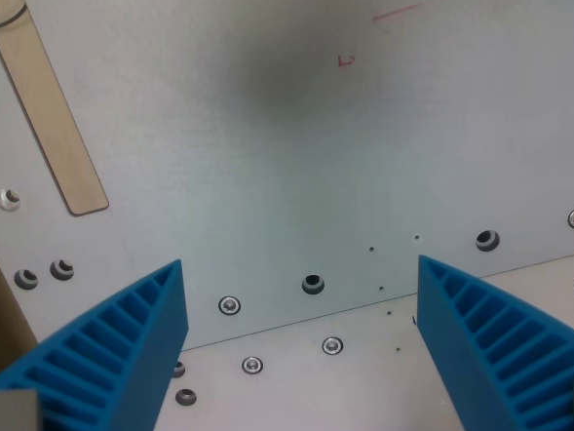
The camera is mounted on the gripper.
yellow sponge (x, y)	Yellow sponge not visible
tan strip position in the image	(49, 106)
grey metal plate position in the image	(302, 155)
